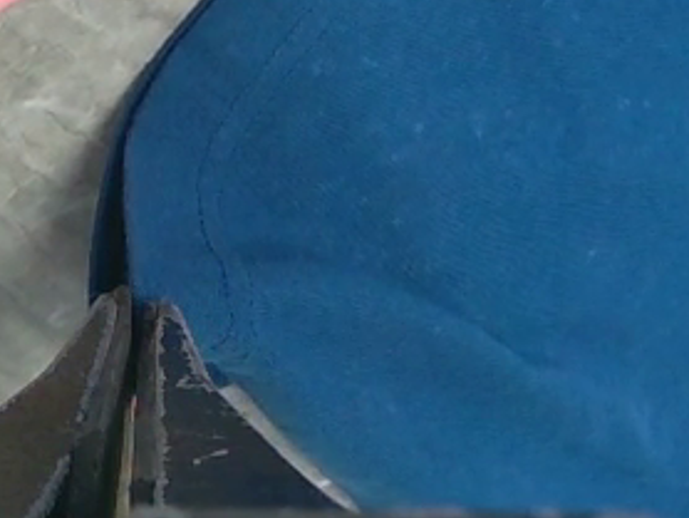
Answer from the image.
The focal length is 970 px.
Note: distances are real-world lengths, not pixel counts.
### How far from the spot at pixel [382, 157] is the spot at pixel [11, 80]? Roughly is fine. Reply in plain English.
9cm

### What's the distance to the spot at pixel [685, 3] from the camera position? Roughly is fine. Reply in plain English.
Looks like 28cm.

### distance camera the spot at pixel [11, 80]
Roughly is fine. Reply in plain English.
The depth is 18cm.

### Using depth, how far is the spot at pixel [33, 323] from the spot at pixel [531, 491]? Roughly is fine. Reply in plain English.
Roughly 17cm in a straight line.

### Could you work out the distance between the spot at pixel [685, 3] and the spot at pixel [135, 167]? Roughly is fine. Reply in plain English.
I get 17cm.

